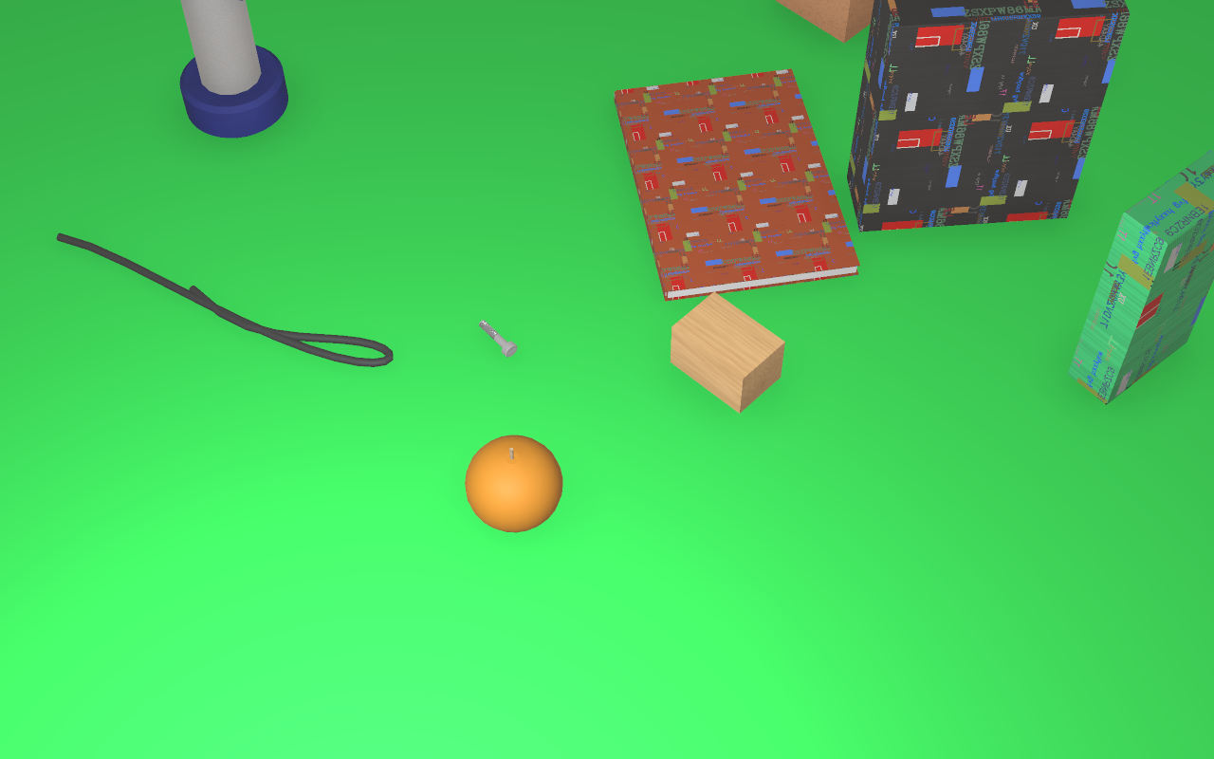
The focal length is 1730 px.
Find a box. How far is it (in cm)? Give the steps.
Position in the image: (979, 109)
Edge pixels: (856, 115), (1097, 115)
Span in the image = 1097 - 856 = 241 px
True span ≈ 17.5 cm
Depth = focal length * true span / span in the image = 1730 * 17.5 / 241 = 125.6 cm
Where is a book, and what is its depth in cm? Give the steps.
Position in the image: (733, 185)
Edge pixels: (641, 206), (824, 160)
Span in the image = sqrt((824 - 641)^2 + (206 - 160)^2) = 189 px
True span ≈ 15.4 cm
Depth = focal length * true span / span in the image = 1730 * 15.4 / 189 = 141.0 cm
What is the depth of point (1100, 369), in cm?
123.0
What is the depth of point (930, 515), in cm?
119.1
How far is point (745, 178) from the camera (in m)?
1.37
